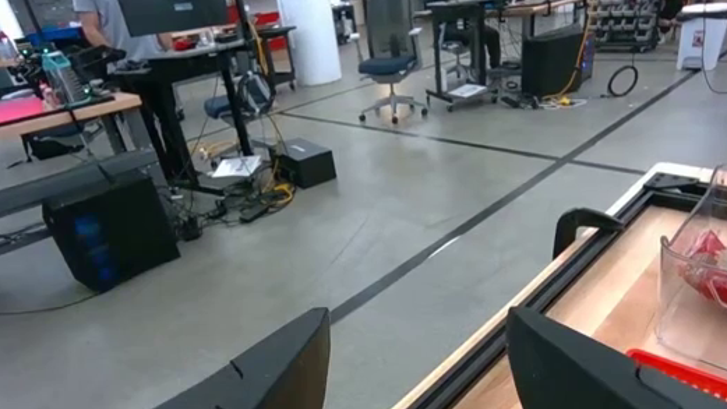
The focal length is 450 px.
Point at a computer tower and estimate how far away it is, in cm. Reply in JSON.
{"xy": [108, 221], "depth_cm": 216.4}
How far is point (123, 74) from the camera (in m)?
2.603
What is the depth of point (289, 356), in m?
0.076
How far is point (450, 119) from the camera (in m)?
4.142
